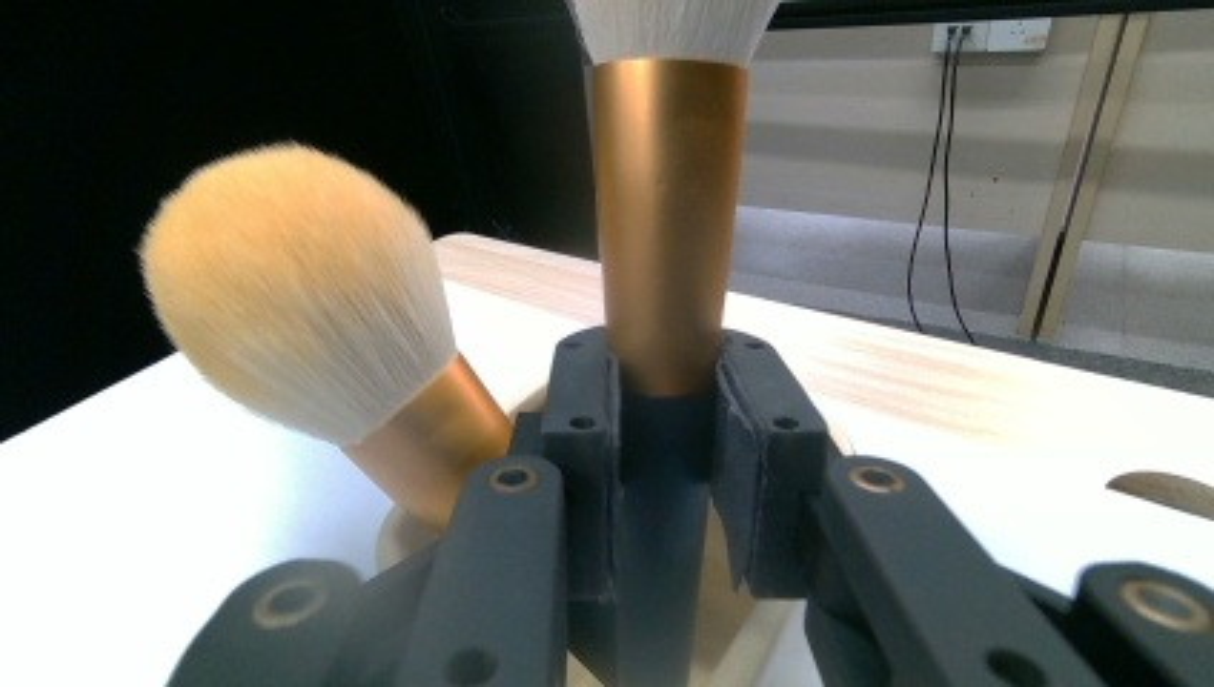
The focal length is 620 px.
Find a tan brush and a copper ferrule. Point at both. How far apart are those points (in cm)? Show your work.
Tan brush: pixel (302, 350), depth: about 10.1 cm
Copper ferrule: pixel (668, 216), depth: about 8.4 cm
Difference across the image: about 6.1 cm
Depth difference = 10.1 - 8.4 = 1.7 cm
Distance = sqrt(difference across the image^2 + depth difference^2) = sqrt(6.1^2 + 1.7^2) = 6.3 cm
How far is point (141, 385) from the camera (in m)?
0.409
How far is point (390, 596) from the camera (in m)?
0.064
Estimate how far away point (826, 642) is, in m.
0.071
